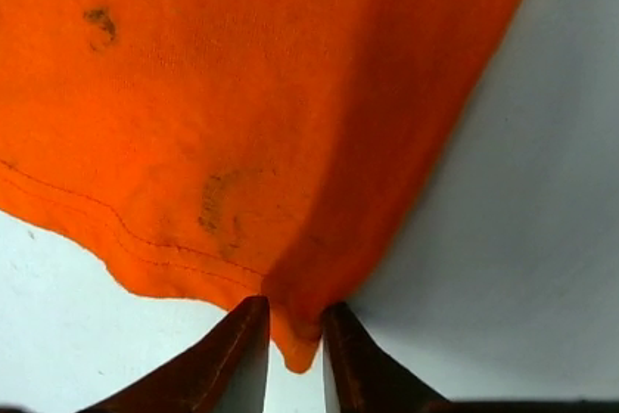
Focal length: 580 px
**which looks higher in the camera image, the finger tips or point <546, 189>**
Point <546, 189>

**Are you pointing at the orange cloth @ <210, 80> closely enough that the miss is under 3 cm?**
No

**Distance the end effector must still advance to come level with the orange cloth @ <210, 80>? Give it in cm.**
1.5 cm

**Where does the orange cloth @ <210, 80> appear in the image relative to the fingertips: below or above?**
Above

